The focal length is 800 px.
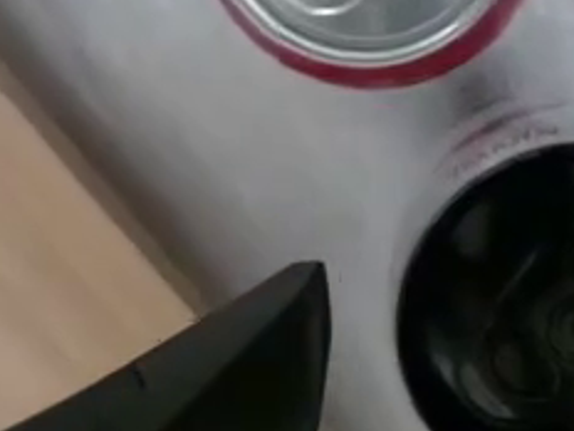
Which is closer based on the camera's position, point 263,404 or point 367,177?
point 263,404

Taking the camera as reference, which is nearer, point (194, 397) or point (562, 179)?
point (194, 397)

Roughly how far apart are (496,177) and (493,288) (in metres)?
0.016

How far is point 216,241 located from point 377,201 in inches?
2.21

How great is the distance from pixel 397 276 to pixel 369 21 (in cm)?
4.5

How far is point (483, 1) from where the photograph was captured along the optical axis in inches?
5.25

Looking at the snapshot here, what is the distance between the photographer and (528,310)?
0.358ft

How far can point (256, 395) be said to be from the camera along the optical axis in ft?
0.261

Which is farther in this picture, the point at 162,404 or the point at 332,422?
the point at 332,422

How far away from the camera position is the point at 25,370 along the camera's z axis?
0.257m

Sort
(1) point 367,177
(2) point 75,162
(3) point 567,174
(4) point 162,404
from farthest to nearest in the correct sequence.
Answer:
(1) point 367,177 → (2) point 75,162 → (3) point 567,174 → (4) point 162,404

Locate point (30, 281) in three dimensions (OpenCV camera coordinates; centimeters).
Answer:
(-6.9, 1.8, 24.9)

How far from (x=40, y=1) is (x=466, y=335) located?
0.209m

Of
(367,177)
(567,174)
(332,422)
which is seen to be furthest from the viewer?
(332,422)

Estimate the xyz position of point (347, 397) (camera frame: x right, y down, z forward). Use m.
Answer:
(0.023, 0.065, 0.294)

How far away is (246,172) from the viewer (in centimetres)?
27.8

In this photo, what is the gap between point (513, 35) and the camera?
25.0cm

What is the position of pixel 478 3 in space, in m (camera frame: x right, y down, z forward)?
(0.033, -0.036, 0.133)

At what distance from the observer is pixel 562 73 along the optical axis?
249mm

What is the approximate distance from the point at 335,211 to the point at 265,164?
0.028m

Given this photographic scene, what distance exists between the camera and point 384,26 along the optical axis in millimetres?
135

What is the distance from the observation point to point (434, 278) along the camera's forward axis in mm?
112

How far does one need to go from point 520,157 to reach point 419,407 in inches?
1.52
